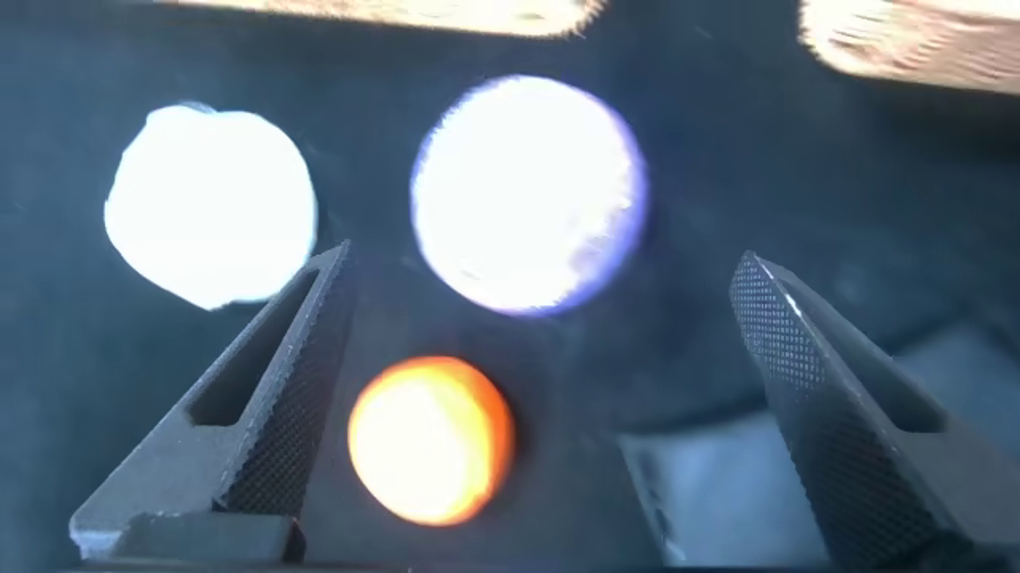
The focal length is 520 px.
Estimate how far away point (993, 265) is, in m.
0.207
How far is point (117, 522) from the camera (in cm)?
6.8
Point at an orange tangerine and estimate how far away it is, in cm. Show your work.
Location: (431, 438)
Opposite edges: (372, 378), (492, 498)
Span in pixels = sqrt((492 - 372)**2 + (498 - 378)**2) = 170 px
Physical span ~ 7.7 cm
Depth = focal length * physical span / span in pixels = 520 * 7.7 / 170 = 23.6 cm
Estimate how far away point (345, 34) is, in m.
0.267
